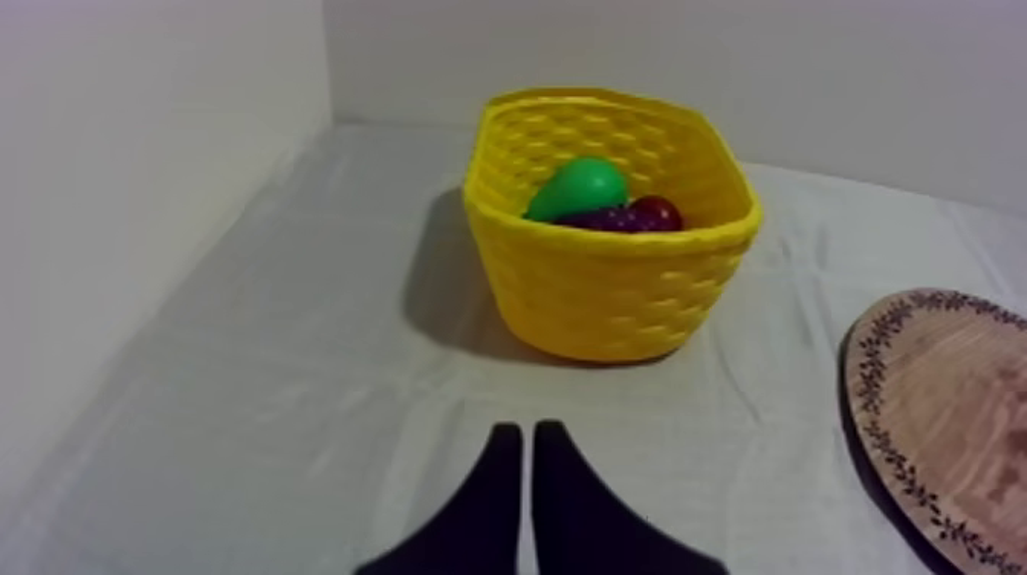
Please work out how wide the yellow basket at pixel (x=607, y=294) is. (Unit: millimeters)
168 mm
